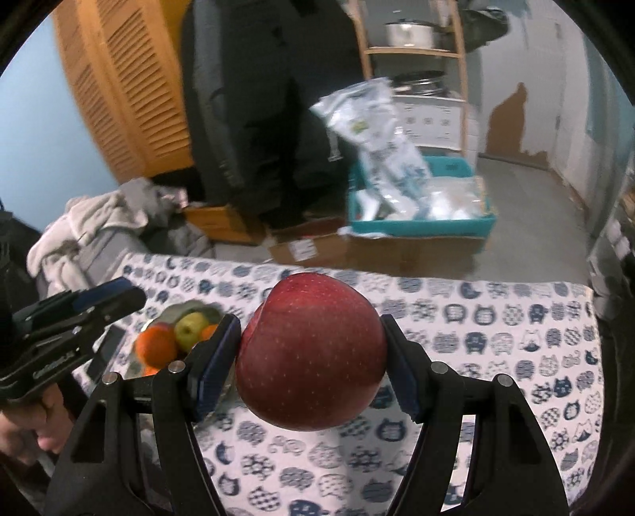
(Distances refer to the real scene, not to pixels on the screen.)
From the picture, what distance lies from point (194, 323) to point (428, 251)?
0.51 metres

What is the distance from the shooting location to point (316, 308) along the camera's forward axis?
3.60 inches

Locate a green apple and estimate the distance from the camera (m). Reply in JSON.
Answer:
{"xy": [191, 330], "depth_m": 0.328}

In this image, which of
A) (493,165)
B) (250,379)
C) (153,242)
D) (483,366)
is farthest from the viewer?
(493,165)

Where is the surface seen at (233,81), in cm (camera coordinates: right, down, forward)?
(-17.5, -41.3, 45.0)

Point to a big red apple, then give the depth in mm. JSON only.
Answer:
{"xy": [314, 357], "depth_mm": 82}

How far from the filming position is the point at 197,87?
19.20 inches

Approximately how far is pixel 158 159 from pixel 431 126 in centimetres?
99.0

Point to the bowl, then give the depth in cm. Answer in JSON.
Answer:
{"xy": [175, 314], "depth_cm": 41.6}

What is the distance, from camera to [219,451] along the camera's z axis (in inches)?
9.51

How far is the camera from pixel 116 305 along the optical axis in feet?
0.44

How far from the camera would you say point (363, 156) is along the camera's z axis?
0.52 metres

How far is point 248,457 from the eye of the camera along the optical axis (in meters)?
0.23

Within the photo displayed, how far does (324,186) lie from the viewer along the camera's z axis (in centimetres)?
68.7

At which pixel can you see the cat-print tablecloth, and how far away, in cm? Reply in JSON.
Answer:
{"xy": [476, 337], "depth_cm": 28.4}

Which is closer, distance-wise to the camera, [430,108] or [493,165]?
[430,108]

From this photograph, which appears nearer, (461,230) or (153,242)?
(461,230)

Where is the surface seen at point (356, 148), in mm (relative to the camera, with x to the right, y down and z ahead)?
(114, -252, 525)

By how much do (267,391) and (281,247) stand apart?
0.74 metres

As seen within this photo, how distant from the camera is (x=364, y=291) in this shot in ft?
1.22

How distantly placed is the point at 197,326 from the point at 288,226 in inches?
25.52
